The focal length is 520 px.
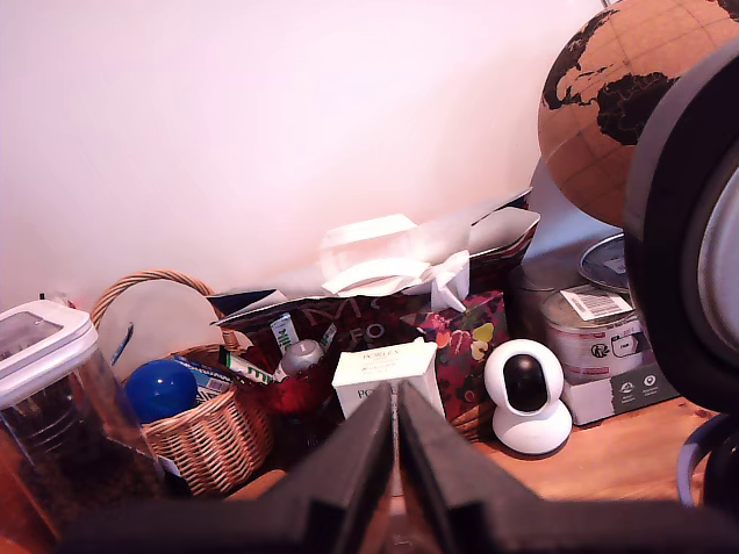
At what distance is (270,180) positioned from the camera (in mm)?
694

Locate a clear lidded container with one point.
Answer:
[55,404]

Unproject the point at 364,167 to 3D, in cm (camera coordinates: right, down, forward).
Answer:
(-0.7, -14.4, 69.3)

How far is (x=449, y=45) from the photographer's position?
64.0cm

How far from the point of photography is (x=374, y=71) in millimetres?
648

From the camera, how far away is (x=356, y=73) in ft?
2.125

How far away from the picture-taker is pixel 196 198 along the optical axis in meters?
0.699

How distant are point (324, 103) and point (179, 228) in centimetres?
25.7

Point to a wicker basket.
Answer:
(212, 433)

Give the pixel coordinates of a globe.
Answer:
(612, 102)

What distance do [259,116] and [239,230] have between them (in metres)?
0.154

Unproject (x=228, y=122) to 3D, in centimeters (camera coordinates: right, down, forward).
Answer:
(-17.8, -19.5, 66.4)

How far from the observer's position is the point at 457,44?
640 mm

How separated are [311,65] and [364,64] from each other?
64 millimetres

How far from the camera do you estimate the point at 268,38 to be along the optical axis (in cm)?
62.9

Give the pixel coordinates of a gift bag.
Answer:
(392, 289)

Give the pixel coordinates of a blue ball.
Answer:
(160, 387)

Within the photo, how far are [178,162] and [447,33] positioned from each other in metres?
0.373

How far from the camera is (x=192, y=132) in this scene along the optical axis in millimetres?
667
